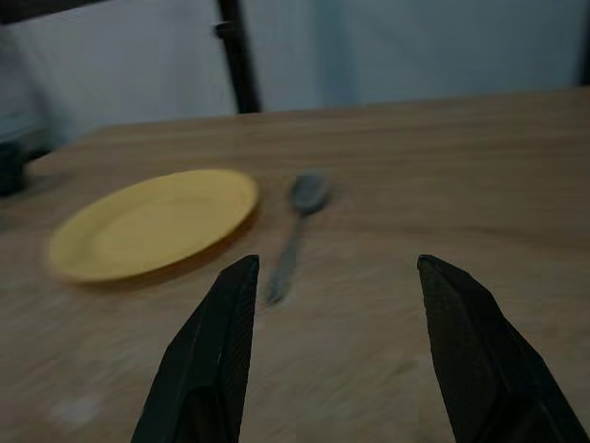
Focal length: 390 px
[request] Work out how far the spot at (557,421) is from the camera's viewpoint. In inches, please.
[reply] 2.4
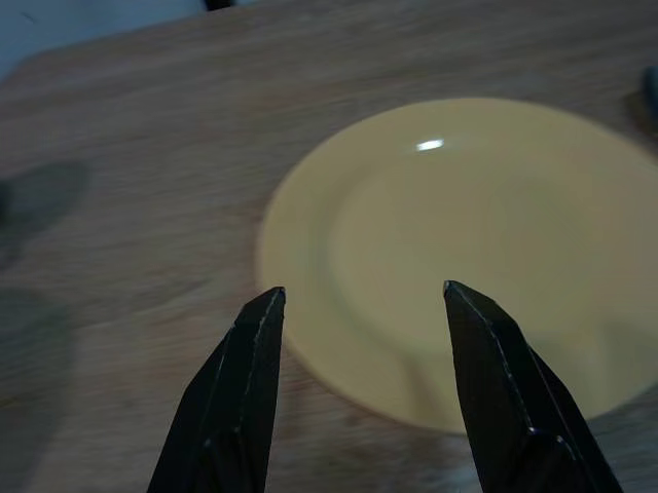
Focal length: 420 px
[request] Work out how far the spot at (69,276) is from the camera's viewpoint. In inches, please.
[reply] 10.0
